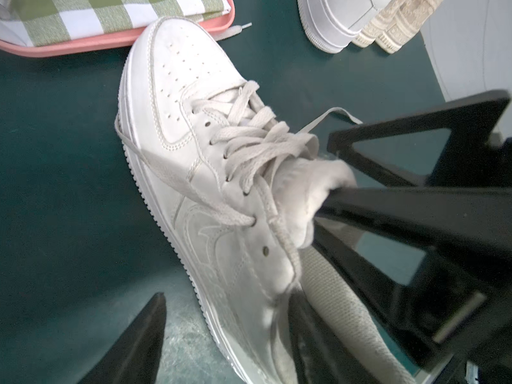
jaws-to-pink tray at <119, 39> translation: Left: 8.6 cm / up: 10.9 cm / forward: 13.6 cm.
jaws-to-shoe at <334, 20> translation: Right: 12.7 cm / up: 14.0 cm / forward: 25.4 cm.
